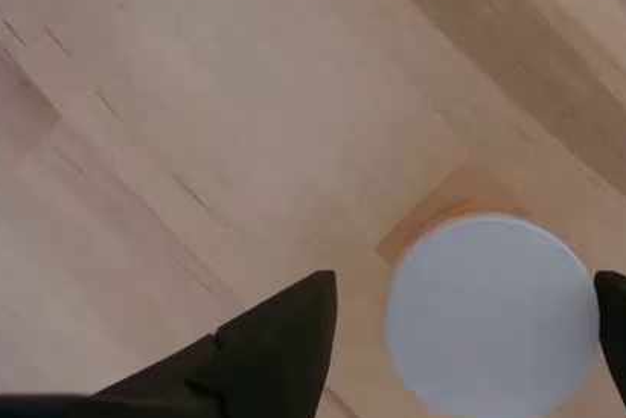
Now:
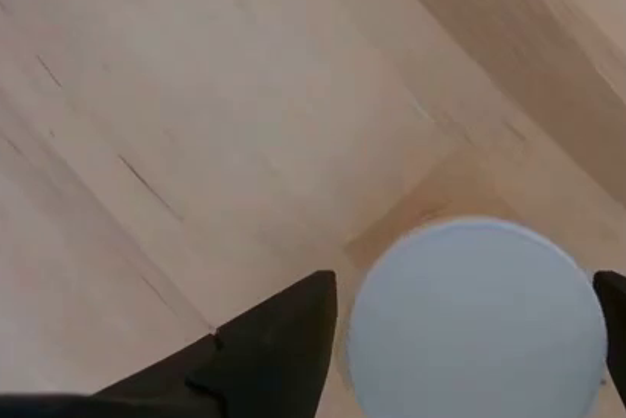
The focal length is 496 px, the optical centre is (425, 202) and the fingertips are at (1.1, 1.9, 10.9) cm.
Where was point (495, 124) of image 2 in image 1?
[504, 126]
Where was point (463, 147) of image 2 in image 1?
[476, 148]
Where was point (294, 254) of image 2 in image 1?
[327, 251]
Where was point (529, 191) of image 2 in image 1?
[538, 186]
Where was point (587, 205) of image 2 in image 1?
[592, 197]
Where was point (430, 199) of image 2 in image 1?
[448, 197]
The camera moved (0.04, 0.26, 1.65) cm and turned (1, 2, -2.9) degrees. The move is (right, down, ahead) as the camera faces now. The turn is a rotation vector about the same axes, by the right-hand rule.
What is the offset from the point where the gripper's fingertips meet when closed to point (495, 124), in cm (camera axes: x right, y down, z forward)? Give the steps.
Same point in image 1: (504, 126)
Lens distortion: small
With the camera's turn undone = (504, 126) rotated by (-1, -2, 2.9) degrees = (490, 139)
Disparity in y = 139 - 124 = 15 px
Pixels from centre = 139 - 202 = -63 px
Depth = (focal length * move down - pixels from centre * move ahead) / disparity = (496 * 0.26 - (-63) * 1.65) / 15 = (128.96 - (-103.95)) / 15 = 232.91 / 15 = 15.5 cm
Right of the camera = (x - centre x) * depth / focal length = (495 - 425) * 15.5 / 496 = 2.2 cm
Down from the camera = (y - centre y) * depth / focal length = (124 - 202) * 15.5 / 496 = -2.4 cm
From the fingertips = (right, down, depth) - fingertips = (2.2, -2.4, 15.5) - (1.1, 1.9, 10.9) = (1.1, -4.3, 4.6) cm
Between the fingers? no
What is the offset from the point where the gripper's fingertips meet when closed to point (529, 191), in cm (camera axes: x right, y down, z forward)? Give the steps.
Same point in image 1: (538, 186)
Lens distortion: small, but the parallax is too slight for a reliable depth
Depth by eye: about 14.9 cm
Right of the camera = (x - centre x) * depth / focal length = (529 - 425) * 14.9 / 496 = 3.1 cm
Down from the camera = (y - centre y) * depth / focal length = (191 - 202) * 14.9 / 496 = -0.3 cm
From the fingertips = (right, down, depth) - fingertips = (3.1, -0.3, 14.9) - (1.1, 1.9, 10.9) = (2.0, -2.2, 4.0) cm
Between the fingers? no
